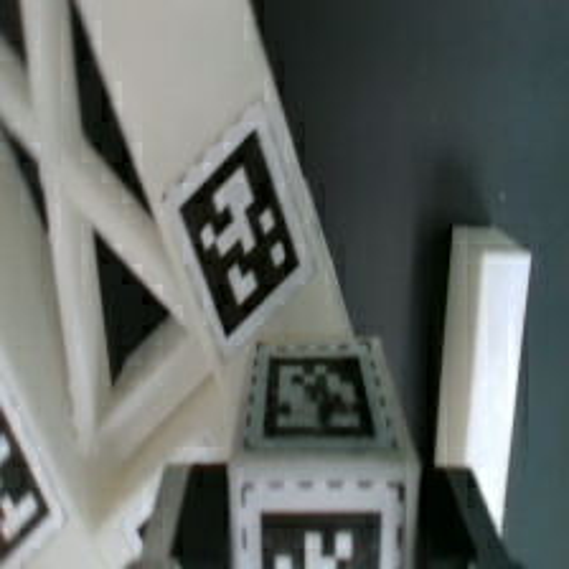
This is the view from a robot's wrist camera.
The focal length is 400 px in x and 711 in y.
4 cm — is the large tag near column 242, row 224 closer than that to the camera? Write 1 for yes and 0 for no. 0
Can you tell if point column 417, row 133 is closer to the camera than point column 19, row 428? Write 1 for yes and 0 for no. 0
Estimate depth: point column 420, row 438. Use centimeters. 21.1 cm.
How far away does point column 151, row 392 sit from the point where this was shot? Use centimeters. 10.2 cm.
